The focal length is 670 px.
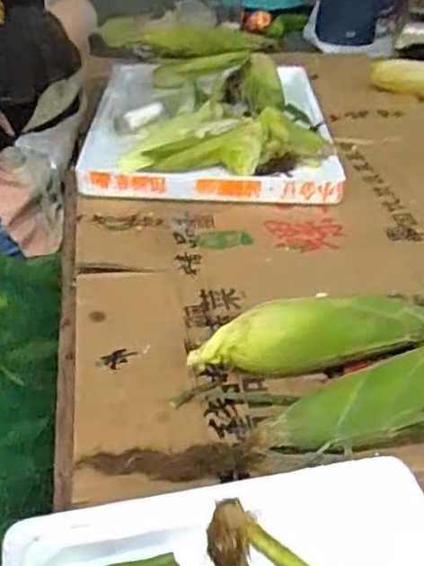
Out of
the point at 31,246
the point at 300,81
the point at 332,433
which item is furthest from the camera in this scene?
the point at 300,81

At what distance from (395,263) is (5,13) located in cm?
59.0

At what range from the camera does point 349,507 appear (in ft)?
1.573

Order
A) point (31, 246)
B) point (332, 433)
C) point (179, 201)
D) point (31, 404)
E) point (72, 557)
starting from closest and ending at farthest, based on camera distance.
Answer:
point (72, 557)
point (332, 433)
point (31, 404)
point (179, 201)
point (31, 246)

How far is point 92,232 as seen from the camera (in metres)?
0.876

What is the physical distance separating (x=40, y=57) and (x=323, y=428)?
2.034 feet

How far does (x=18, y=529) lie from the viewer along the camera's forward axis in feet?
1.472

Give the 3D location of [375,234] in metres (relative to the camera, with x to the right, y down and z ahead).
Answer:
(0.223, -0.065, 0.917)

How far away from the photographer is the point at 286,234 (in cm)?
90.7

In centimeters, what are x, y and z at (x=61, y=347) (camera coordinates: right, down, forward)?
(-16.3, 7.0, 72.5)

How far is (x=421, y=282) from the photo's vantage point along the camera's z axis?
32.40 inches

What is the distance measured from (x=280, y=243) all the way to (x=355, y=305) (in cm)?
24.4

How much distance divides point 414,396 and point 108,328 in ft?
1.061

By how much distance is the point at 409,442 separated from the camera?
0.613m

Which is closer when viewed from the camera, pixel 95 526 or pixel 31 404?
pixel 95 526

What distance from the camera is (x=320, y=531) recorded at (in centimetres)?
46.0

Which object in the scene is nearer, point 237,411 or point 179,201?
point 237,411

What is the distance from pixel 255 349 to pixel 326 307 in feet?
0.266

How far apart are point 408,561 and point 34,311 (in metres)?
0.614

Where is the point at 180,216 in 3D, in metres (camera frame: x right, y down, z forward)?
(-0.044, -0.091, 0.934)

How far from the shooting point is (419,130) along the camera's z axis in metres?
1.213

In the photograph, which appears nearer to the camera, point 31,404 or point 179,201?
point 31,404

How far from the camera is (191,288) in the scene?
795 millimetres
